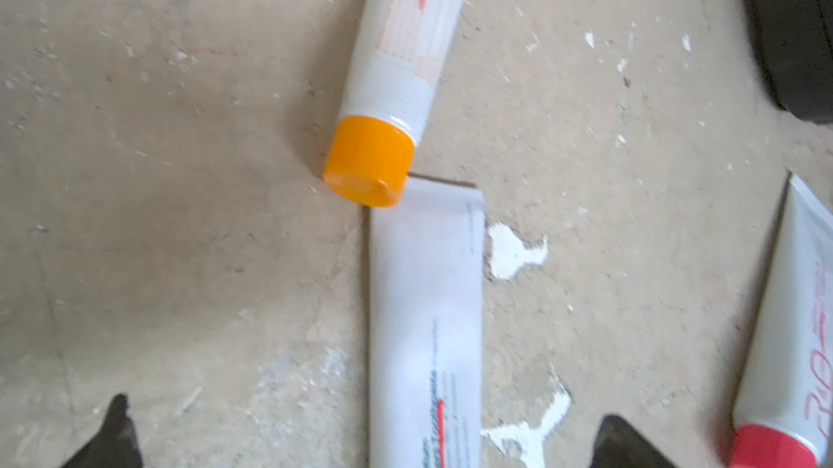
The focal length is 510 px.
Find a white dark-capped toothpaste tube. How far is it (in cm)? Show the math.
Location: (425, 285)
Endpoints: (369, 399), (480, 401)
Size in pixels = √((480 − 369)² + (401 − 399)²) = 111 px
Real size ≈ 3.9 cm
Depth = focal length × real size ÷ size in pixels = 510 × 3.9 ÷ 111 = 17.9 cm
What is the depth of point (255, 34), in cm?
18.3
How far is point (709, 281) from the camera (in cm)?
25.3
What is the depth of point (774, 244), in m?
0.28
